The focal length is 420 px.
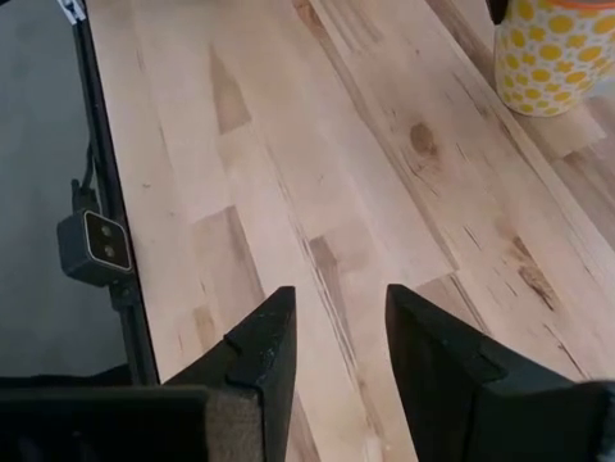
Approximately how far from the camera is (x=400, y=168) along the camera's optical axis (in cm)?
31.5

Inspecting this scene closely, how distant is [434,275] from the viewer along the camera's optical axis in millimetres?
281

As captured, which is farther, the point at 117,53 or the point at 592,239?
the point at 117,53

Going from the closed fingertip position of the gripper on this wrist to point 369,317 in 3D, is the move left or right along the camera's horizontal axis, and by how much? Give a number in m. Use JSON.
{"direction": "right", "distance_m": 0.032}

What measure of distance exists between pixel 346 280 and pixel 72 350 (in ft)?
4.116

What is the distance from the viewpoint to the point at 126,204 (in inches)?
14.48

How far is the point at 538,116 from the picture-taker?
30.0 centimetres

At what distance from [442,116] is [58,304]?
1.394 metres

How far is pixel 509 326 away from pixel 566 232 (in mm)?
73

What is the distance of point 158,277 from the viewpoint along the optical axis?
0.333m

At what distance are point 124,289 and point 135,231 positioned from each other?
53 mm

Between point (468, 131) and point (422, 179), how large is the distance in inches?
2.01

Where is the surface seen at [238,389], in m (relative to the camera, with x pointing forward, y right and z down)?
(0.057, -0.009, 0.022)

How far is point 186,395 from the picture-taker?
35 millimetres

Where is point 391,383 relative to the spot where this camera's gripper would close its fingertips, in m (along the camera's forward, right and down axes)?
(0.155, 0.043, 0.078)

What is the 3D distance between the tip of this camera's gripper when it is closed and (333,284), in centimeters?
18.8

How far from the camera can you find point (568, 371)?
0.242 m

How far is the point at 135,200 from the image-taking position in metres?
0.367

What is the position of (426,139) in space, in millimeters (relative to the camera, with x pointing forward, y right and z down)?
(318, 90, -70)

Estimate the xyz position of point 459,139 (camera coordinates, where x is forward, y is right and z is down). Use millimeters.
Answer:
(311, 114, -69)

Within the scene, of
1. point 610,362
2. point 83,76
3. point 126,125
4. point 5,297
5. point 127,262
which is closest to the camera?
point 610,362

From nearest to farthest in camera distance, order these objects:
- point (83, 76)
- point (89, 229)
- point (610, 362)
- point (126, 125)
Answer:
point (610, 362) < point (89, 229) < point (126, 125) < point (83, 76)

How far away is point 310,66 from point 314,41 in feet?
0.092

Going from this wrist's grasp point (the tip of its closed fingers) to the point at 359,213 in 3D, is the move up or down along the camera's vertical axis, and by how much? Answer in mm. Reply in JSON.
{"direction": "up", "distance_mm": 32}

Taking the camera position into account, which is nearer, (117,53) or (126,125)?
(126,125)

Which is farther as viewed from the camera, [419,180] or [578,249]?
[419,180]

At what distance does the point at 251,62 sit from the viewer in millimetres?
390
